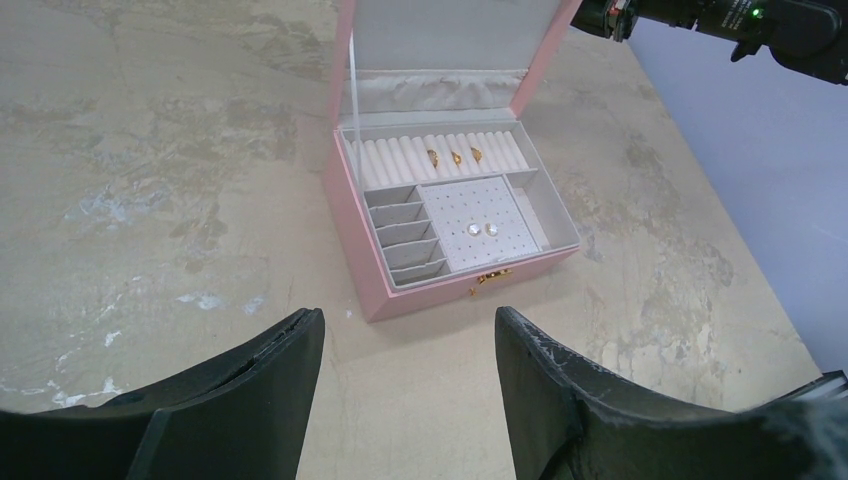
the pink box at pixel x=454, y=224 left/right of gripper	Right
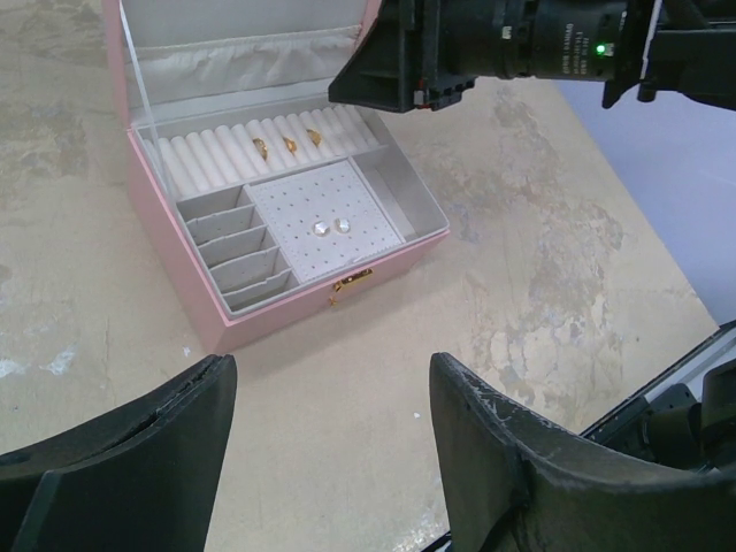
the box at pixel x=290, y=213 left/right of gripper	Left
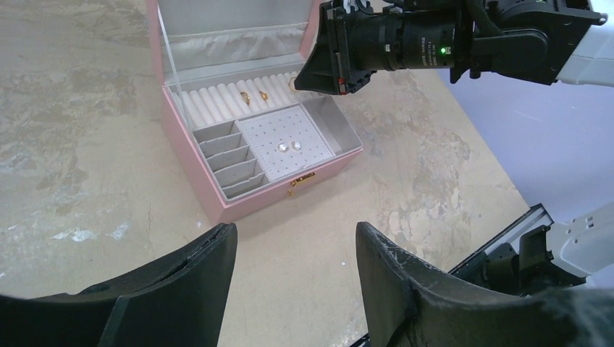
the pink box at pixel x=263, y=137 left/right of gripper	Left
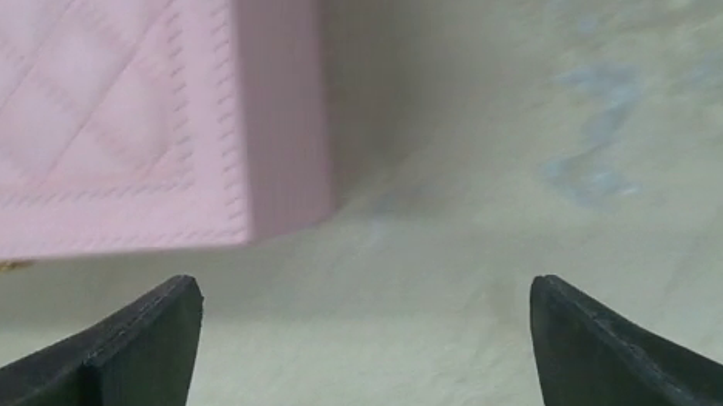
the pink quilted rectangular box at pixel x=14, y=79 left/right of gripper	Left
